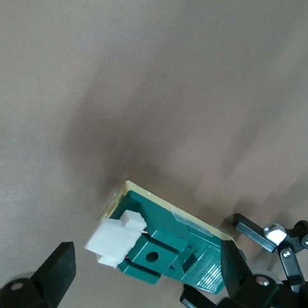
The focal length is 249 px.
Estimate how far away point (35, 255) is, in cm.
19.9
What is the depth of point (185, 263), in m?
0.193
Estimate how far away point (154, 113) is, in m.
0.181
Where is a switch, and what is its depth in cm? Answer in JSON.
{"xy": [173, 253], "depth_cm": 16.8}
